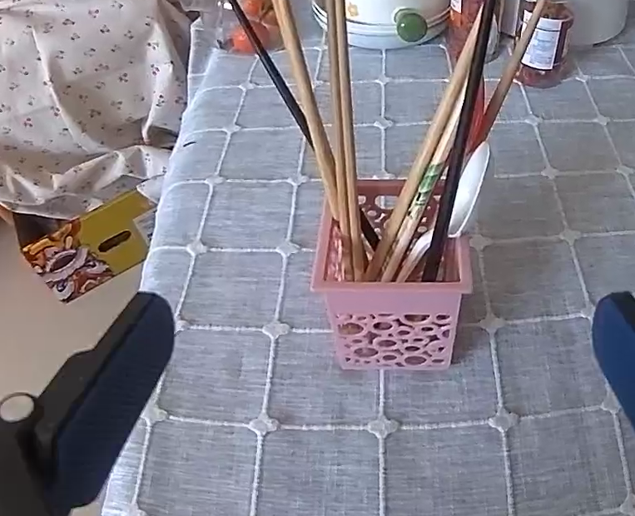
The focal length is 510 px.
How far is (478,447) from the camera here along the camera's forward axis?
279 mm

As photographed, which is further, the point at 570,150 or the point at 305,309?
the point at 570,150

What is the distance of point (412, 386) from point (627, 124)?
1.103 ft

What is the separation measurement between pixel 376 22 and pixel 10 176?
1.749 feet

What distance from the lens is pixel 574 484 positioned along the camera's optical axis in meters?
0.251

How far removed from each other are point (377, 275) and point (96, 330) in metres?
0.593

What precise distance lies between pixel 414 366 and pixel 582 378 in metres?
0.109

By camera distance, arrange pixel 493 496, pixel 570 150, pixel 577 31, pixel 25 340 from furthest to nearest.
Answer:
pixel 25 340, pixel 577 31, pixel 570 150, pixel 493 496

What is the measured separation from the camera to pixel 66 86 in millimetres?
587

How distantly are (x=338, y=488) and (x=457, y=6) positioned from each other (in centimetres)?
45.2

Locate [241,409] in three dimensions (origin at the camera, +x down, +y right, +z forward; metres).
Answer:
(0.097, -0.049, 0.314)

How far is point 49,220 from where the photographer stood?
0.703 metres

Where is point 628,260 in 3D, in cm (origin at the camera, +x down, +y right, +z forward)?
(1.1, 23.2, 33.6)

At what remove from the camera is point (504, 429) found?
28.1 cm

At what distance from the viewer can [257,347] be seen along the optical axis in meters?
0.341

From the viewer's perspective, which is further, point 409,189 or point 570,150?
point 570,150

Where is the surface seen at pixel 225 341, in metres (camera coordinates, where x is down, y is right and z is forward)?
(0.058, -0.063, 0.346)

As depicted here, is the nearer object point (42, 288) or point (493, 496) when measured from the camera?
point (493, 496)

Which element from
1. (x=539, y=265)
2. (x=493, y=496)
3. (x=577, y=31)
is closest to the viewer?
(x=493, y=496)

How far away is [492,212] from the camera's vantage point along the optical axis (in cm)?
38.5

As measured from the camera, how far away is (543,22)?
1.345 feet

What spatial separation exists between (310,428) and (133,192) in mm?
525

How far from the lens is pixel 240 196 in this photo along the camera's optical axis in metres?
0.424
